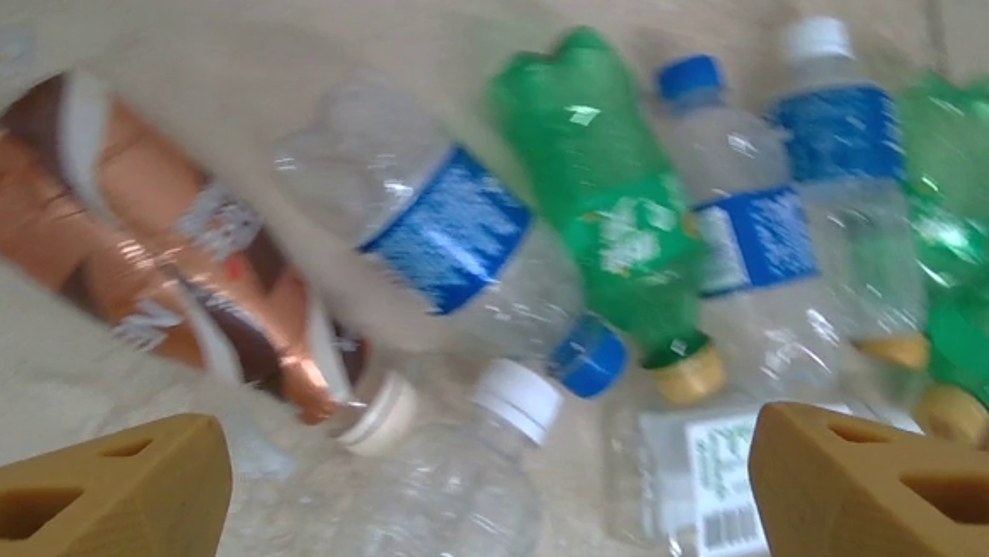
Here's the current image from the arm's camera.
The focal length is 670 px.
(1) How big is the sideways gap from the hand to the brown-labelled bottle at [162, 242], and which way?
Solution: Roughly 9.4cm to the left.
(2) How much more forward travel do the fingers need to be level with the brown-labelled bottle at [162, 242]?
Solution: That'd be 9.8cm.
